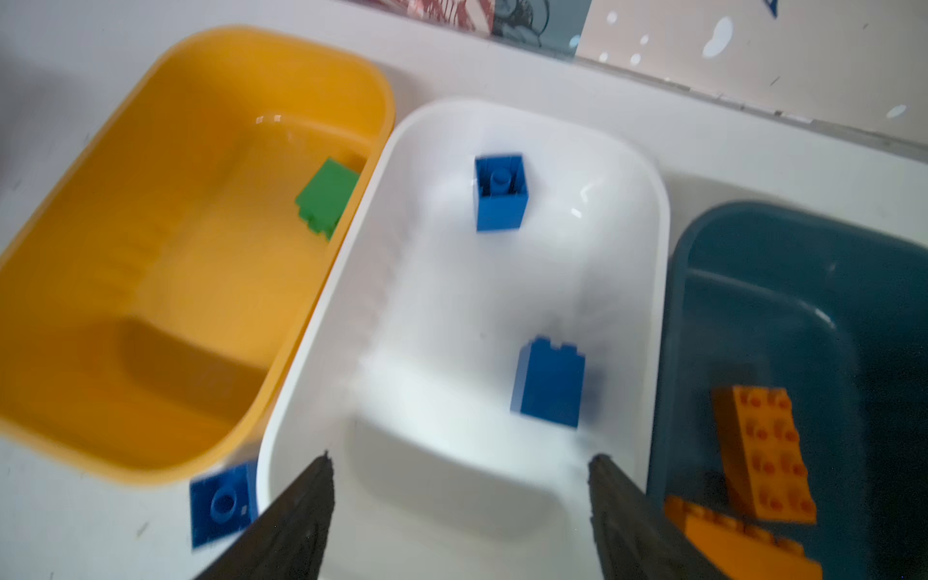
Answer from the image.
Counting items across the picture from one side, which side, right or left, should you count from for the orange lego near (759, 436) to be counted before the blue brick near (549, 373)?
Right.
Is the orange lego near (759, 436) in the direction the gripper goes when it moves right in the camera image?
Yes.
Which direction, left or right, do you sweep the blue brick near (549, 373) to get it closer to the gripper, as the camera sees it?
Left.
